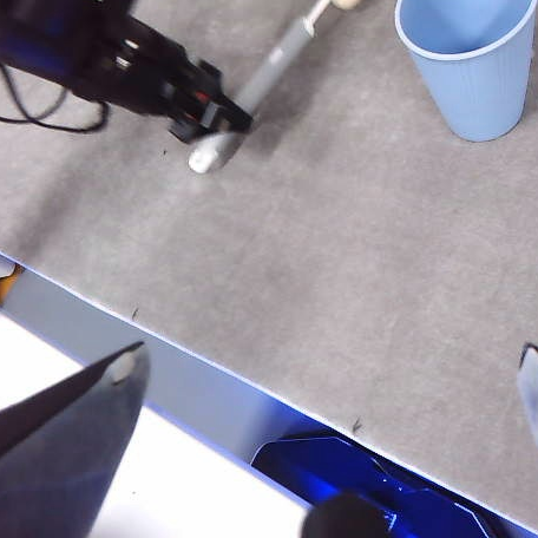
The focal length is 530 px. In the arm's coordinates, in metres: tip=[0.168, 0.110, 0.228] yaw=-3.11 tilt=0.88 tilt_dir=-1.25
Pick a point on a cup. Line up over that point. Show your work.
Cup: pixel (465, 24)
Going straight down, the gripper lands at: (452, 452)
Offset right in the image ≈ 0.042 m
Offset up in the image ≈ 0.264 m
Image right, in the arm's axes = (cos(yaw), sin(yaw)) = (cos(-3.11), sin(-3.11)) = (-1.000, -0.032)
Image up, in the arm's axes = (-sin(yaw), cos(yaw)) = (0.032, -1.000)
Move = offset right · image right + offset up · image up = 0.042 · (-1.000, -0.032) + 0.264 · (0.032, -1.000) = (-0.034, -0.265) m
New position = tip + move = (0.168, 0.110) + (-0.034, -0.265) = (0.134, -0.155) m
Length of the move = √((-0.034)² + (-0.265)²) = 0.267 m
Lined up already (within 0.02 m)? 0.267 ≥ 0.02, so no
